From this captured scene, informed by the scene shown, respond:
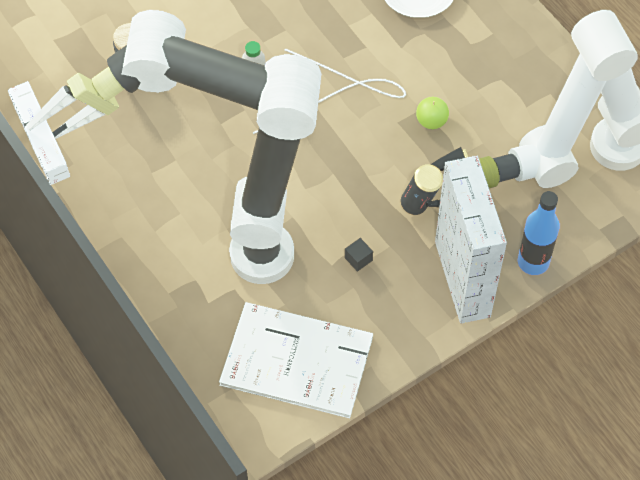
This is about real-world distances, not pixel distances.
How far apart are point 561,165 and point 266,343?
25.35 inches

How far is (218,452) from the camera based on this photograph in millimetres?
2538

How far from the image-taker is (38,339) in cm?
366.4

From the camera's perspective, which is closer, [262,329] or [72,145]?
[262,329]

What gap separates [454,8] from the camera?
10.154ft

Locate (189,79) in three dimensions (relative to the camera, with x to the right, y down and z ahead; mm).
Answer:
(-208, -255, 2392)

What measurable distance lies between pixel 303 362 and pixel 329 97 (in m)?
0.58

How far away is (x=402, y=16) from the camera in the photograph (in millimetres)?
3086

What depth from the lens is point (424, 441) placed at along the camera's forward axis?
3532 mm

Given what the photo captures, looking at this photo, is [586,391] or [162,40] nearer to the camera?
[162,40]

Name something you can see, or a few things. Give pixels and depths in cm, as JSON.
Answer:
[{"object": "bottle", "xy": [539, 236], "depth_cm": 267.3}, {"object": "block", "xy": [358, 254], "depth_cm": 277.7}]

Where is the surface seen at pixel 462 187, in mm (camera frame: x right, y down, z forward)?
(242, -89, 2556)

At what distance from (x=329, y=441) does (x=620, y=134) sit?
1.13 m

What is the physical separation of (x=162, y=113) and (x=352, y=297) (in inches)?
21.72

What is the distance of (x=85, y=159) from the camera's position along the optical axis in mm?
2924

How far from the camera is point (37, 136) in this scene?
8.126ft

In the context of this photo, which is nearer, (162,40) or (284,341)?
(162,40)

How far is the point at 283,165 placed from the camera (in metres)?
2.46
